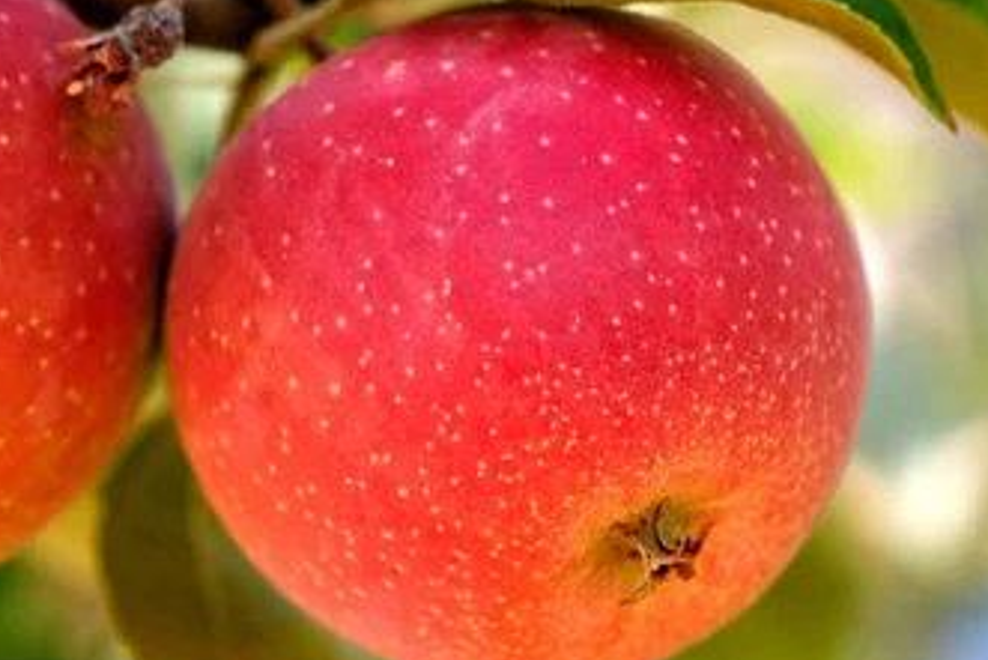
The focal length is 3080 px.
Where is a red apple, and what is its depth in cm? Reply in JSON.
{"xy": [520, 344], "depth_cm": 27.7}
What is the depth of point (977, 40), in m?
0.331
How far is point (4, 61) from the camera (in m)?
0.293
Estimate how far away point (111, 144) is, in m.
0.302
